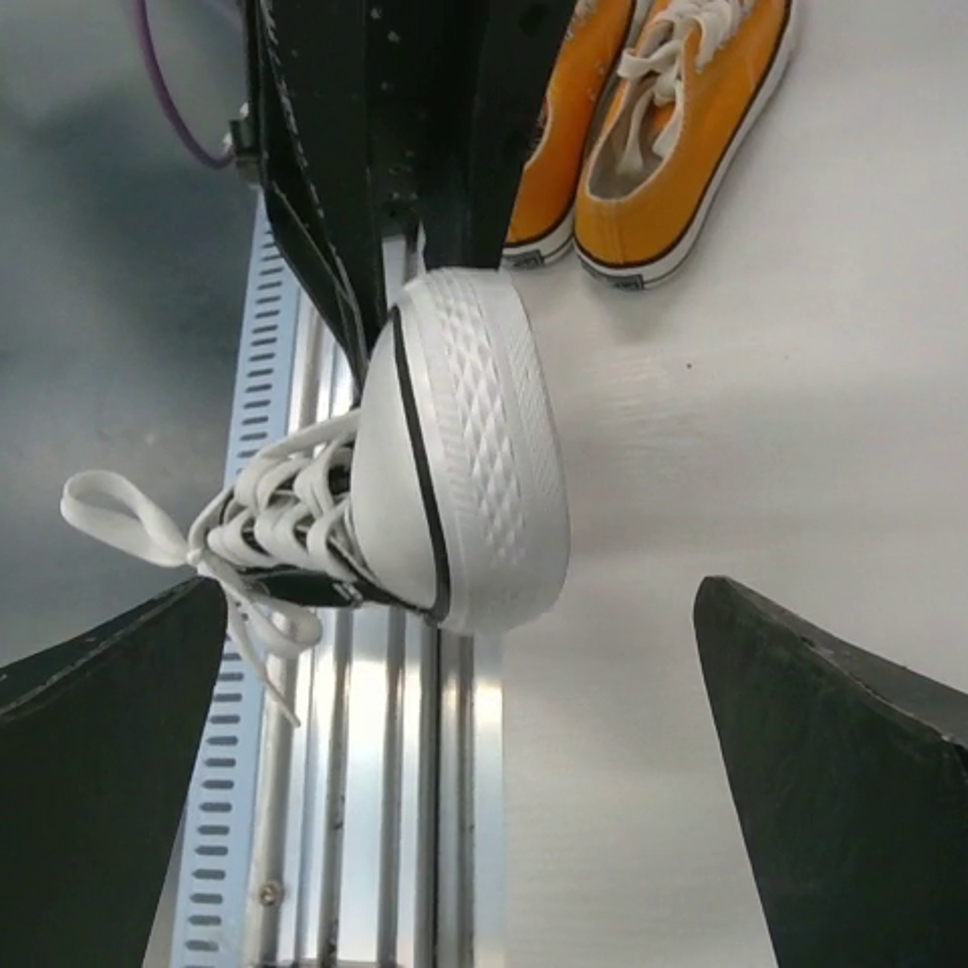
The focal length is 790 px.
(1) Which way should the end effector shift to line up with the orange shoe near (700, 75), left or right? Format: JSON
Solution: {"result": "right"}
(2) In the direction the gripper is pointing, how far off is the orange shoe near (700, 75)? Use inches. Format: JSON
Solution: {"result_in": 13.6}
